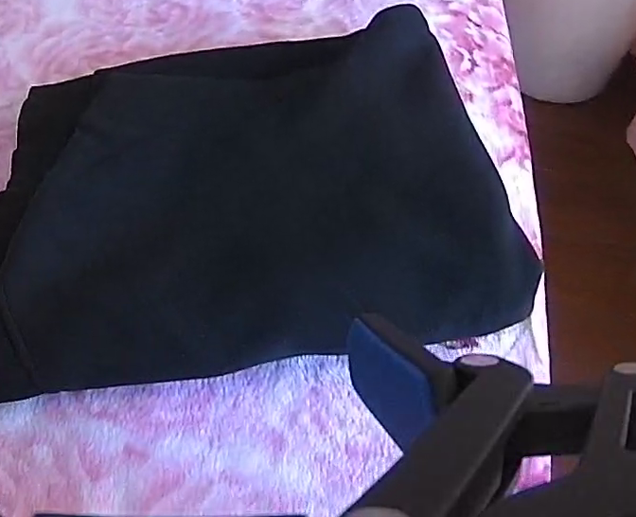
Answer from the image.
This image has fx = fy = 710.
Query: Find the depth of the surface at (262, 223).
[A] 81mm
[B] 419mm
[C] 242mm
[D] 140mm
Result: B
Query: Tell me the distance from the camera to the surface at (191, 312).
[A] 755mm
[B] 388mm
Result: B
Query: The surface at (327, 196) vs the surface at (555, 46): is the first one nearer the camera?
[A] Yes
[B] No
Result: A
